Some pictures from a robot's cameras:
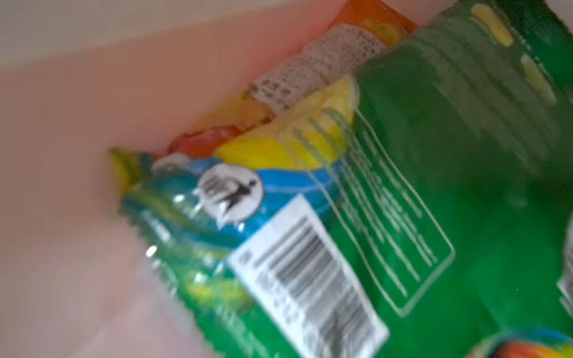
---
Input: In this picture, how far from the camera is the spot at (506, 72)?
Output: Around 12.2cm.
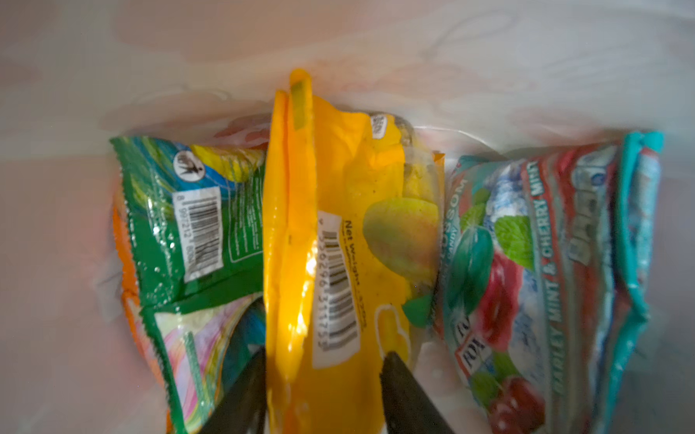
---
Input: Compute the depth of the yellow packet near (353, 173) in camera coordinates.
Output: It's about 10.5cm away.
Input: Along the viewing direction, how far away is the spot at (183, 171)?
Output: The spot at (183, 171) sits about 10.7cm away.
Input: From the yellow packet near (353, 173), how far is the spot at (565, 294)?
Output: Straight line: 9.5cm.
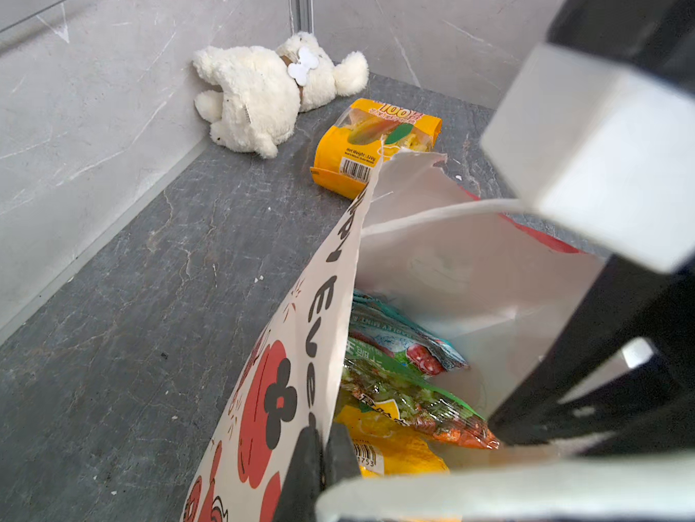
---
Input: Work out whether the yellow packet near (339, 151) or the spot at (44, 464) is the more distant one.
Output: The yellow packet near (339, 151) is farther.
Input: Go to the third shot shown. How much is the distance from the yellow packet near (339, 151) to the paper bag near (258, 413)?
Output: My estimate is 38.1cm.
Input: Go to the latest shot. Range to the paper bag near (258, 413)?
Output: Depth: 13.7cm.
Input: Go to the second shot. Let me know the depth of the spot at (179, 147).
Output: Estimated at 10.8cm.
